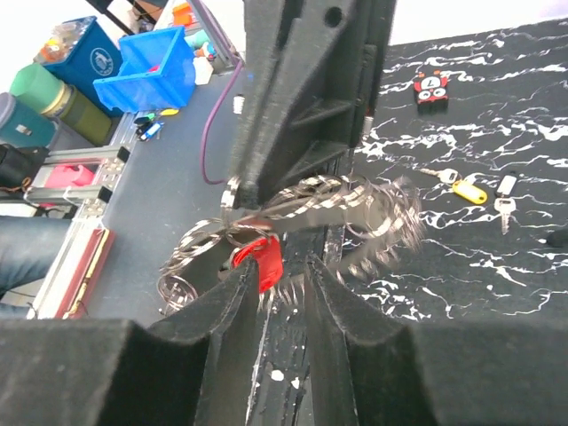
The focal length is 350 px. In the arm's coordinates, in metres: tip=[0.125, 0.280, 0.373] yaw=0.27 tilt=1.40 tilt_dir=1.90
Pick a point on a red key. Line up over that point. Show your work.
Red key: at (261, 260)
Going straight down, the gripper lands at: (280, 262)
Gap right in the image ≈ -0.005 m
Gap up in the image ≈ -0.003 m
Image right, in the arm's axes = (cos(yaw), sin(yaw)) = (cos(0.27), sin(0.27)) = (0.964, 0.267)
Image up, in the arm's axes = (-sin(yaw), cos(yaw)) = (-0.267, 0.964)
Move = gap right × image right + gap up × image up = -0.005 × (0.964, 0.267) + (-0.003) × (-0.267, 0.964) = (-0.004, -0.004) m
Target = tip + move = (0.125, 0.280) + (-0.004, -0.004) = (0.121, 0.276) m
Length of the move = √((-0.004)² + (-0.004)²) = 0.006 m
Already lined up (within 0.02 m)? 0.006 < 0.02, so yes
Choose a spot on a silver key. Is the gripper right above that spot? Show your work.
Silver key: at (503, 202)
Going straight down, the gripper lands at: (280, 262)
Gap right in the image ≈ 0.208 m
Gap up in the image ≈ 0.199 m
Image right, in the arm's axes = (cos(yaw), sin(yaw)) = (cos(0.27), sin(0.27)) = (0.964, 0.267)
Image up, in the arm's axes = (-sin(yaw), cos(yaw)) = (-0.267, 0.964)
Move = gap right × image right + gap up × image up = 0.208 × (0.964, 0.267) + 0.199 × (-0.267, 0.964) = (0.147, 0.247) m
Target = tip + move = (0.125, 0.280) + (0.147, 0.247) = (0.272, 0.527) m
Length of the move = √(0.147² + 0.247²) = 0.287 m
Lined up (within 0.02 m)? 0.287 ≥ 0.02, so no
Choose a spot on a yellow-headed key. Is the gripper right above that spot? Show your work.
Yellow-headed key: at (467, 189)
Going straight down, the gripper lands at: (280, 262)
Gap right in the image ≈ 0.168 m
Gap up in the image ≈ 0.227 m
Image right, in the arm's axes = (cos(yaw), sin(yaw)) = (cos(0.27), sin(0.27)) = (0.964, 0.267)
Image up, in the arm's axes = (-sin(yaw), cos(yaw)) = (-0.267, 0.964)
Move = gap right × image right + gap up × image up = 0.168 × (0.964, 0.267) + 0.227 × (-0.267, 0.964) = (0.101, 0.264) m
Target = tip + move = (0.125, 0.280) + (0.101, 0.264) = (0.226, 0.544) m
Length of the move = √(0.101² + 0.264²) = 0.283 m
Lined up (within 0.02 m)? 0.283 ≥ 0.02, so no
